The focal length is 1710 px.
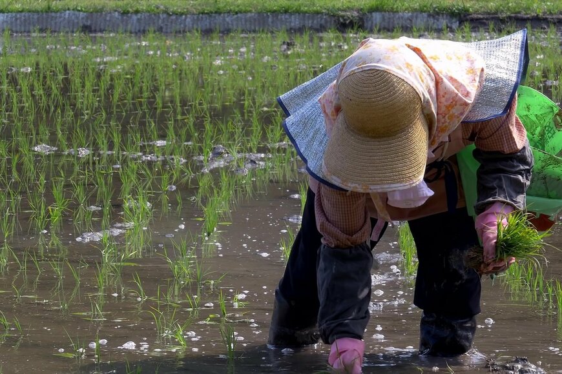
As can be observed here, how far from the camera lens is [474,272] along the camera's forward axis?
475cm

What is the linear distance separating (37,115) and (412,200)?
771 centimetres

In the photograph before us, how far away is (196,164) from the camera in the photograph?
9.18 meters

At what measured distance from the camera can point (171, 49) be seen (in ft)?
54.6

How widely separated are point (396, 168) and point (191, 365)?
4.72 ft

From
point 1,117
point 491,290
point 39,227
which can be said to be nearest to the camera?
point 491,290

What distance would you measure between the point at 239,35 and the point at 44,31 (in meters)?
2.96

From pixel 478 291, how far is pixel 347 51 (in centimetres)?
1087

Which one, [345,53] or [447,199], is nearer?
[447,199]

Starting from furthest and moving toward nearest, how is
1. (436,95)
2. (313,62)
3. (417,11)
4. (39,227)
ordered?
(417,11) → (313,62) → (39,227) → (436,95)

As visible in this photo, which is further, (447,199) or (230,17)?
(230,17)

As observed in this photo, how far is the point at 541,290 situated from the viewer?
5852mm

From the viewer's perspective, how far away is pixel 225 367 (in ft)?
15.6

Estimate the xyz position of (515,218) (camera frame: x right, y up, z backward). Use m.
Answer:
(0.56, -0.08, -4.06)

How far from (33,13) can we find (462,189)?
16.3 metres

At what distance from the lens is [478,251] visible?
4172mm

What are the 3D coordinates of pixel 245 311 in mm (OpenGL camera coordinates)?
(-117, -415, -5687)

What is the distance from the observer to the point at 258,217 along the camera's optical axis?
760cm

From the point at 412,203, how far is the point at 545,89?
345 inches

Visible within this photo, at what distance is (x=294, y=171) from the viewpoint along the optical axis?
895 cm

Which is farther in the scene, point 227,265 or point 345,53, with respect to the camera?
point 345,53

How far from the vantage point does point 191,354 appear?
4.98 m

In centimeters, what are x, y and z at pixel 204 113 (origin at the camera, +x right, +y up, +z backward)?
(-52, 49, -1153)
